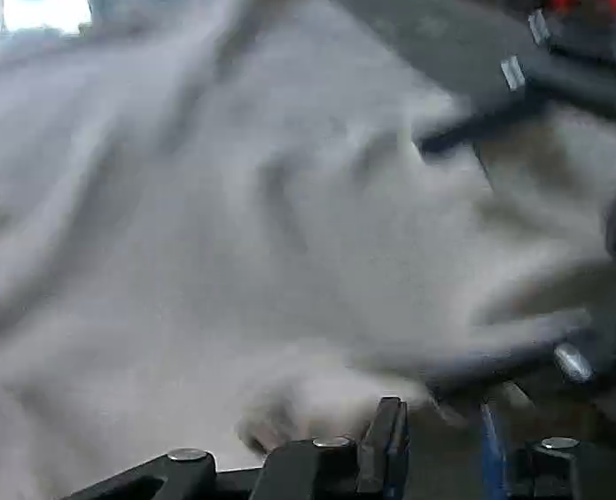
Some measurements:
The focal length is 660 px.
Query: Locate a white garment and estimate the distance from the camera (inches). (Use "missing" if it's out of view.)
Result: <157, 199>, 10.1 inches
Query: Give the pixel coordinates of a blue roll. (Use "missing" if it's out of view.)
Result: missing
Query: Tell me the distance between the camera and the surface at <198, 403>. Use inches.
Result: 7.4
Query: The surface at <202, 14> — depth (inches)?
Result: 15.0
